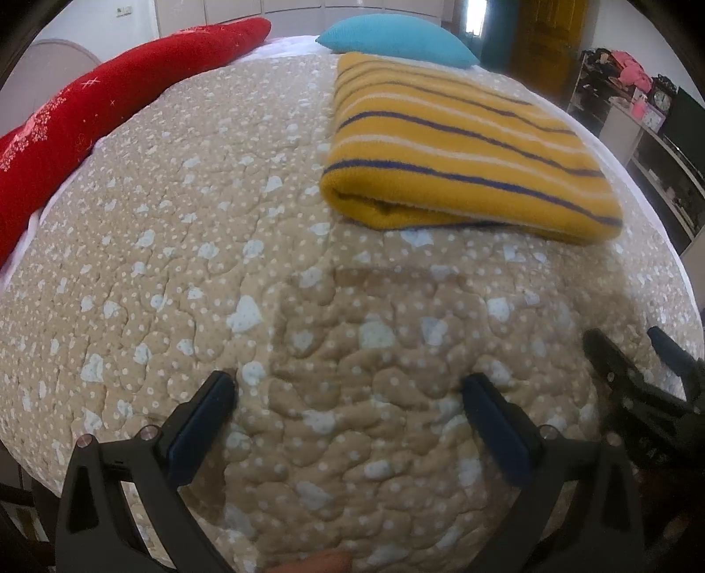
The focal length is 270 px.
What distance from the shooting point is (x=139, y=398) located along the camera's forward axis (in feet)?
0.306

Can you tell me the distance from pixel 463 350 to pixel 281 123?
0.811ft

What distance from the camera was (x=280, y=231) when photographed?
0.478 feet

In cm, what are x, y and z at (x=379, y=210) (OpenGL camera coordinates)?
(1.5, 4.3, -13.3)

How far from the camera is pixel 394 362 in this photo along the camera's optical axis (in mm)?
109

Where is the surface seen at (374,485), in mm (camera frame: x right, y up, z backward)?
(9, -71, -84)

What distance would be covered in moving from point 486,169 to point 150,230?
0.216 m

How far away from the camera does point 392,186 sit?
11.3 centimetres

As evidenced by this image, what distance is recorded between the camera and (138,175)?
0.186 metres

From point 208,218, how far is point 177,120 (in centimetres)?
24.7

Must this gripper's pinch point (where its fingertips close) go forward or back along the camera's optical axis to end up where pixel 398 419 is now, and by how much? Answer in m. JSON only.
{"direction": "back", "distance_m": 0.034}

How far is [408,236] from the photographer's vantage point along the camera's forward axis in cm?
14.5

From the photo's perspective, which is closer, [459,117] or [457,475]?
[457,475]

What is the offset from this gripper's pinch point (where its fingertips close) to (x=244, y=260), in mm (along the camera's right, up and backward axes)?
(-56, 53, -5)

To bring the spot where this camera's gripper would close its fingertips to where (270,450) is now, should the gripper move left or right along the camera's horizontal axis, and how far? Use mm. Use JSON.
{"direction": "left", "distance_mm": 31}

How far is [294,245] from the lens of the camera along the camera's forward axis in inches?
5.52

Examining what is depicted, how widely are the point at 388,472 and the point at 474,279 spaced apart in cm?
10.1

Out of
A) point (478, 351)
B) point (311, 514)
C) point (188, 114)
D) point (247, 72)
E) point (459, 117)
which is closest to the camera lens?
point (311, 514)

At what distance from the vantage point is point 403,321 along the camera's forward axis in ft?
0.388

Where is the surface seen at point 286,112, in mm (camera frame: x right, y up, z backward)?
(-68, 193, -233)

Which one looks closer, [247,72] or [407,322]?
[407,322]

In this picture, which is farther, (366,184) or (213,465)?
(366,184)

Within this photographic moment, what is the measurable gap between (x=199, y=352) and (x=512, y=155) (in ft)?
0.676

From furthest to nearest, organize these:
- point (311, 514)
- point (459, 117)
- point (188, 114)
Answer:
point (188, 114) → point (459, 117) → point (311, 514)

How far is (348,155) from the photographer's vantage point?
114 millimetres

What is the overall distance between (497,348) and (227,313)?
0.128 m

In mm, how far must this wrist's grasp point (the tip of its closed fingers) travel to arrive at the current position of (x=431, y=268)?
64
